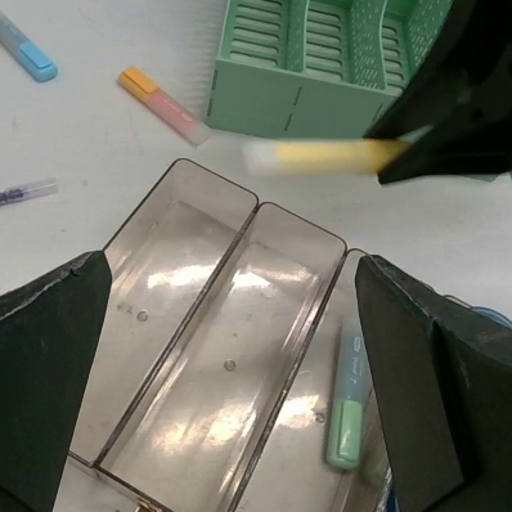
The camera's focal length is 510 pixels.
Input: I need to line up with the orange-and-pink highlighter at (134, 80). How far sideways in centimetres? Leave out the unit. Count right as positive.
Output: -11.6
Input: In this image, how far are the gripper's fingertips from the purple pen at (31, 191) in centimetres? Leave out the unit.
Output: 35.0
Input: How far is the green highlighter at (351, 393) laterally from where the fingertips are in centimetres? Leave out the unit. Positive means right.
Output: 8.1
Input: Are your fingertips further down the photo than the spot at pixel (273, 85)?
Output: yes
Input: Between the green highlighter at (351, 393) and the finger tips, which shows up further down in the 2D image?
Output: the green highlighter at (351, 393)
